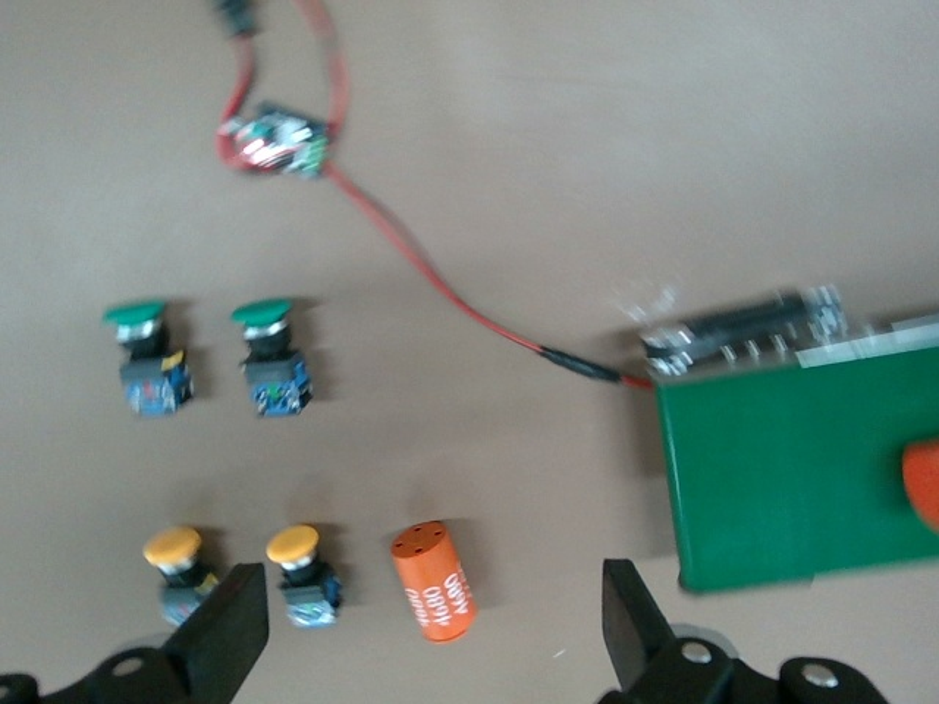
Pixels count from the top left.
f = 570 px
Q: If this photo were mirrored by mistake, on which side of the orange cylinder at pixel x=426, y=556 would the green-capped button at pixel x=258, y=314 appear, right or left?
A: right
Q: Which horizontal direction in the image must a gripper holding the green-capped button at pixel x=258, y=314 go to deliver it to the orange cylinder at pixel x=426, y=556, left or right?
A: right
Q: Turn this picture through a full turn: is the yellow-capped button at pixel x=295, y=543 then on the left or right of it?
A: left
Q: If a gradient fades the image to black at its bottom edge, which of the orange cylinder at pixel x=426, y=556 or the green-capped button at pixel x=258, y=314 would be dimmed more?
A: the orange cylinder
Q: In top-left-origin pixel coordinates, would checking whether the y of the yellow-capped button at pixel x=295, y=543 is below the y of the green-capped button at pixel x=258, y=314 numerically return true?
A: no
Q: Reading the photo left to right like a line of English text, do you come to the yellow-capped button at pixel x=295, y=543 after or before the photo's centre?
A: before
